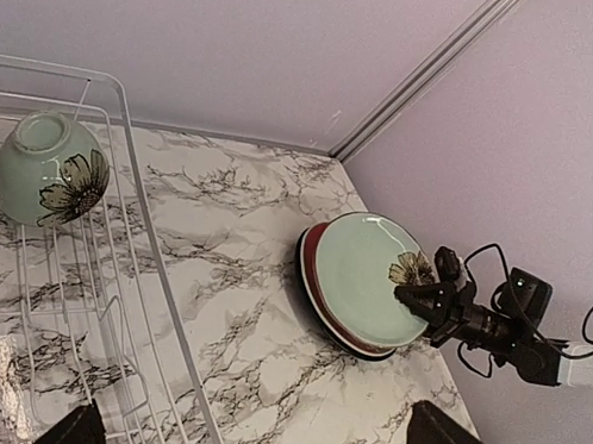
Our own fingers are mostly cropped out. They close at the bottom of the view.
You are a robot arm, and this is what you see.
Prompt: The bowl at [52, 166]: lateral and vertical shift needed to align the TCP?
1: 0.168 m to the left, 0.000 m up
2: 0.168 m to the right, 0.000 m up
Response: 1: 0.168 m to the left, 0.000 m up

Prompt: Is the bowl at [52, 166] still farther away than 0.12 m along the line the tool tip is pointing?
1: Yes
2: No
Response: 1: Yes

